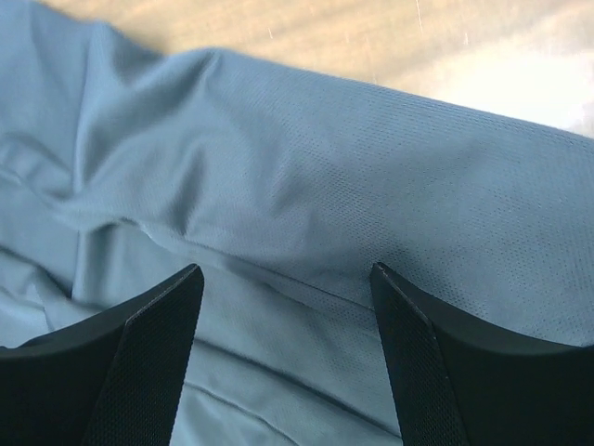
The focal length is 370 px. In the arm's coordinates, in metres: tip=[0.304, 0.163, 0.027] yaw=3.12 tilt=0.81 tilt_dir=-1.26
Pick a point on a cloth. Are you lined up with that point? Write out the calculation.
Cloth: at (149, 163)
Where the gripper would land if lowered vertically: (293, 267)
Gap right in the image ≈ -0.071 m
Gap up in the image ≈ 0.046 m
Image right, in the arm's axes = (cos(yaw), sin(yaw)) = (cos(3.12), sin(3.12)) = (-1.000, 0.022)
Image up, in the arm's axes = (-sin(yaw), cos(yaw)) = (-0.022, -1.000)
Move = gap right × image right + gap up × image up = -0.071 × (-1.000, 0.022) + 0.046 × (-0.022, -1.000) = (0.070, -0.048) m
Target = tip + move = (0.304, 0.163) + (0.070, -0.048) = (0.374, 0.115) m
Length of the move = √(0.070² + (-0.048)²) = 0.085 m
Lined up (within 0.02 m)? 0.085 ≥ 0.02, so no
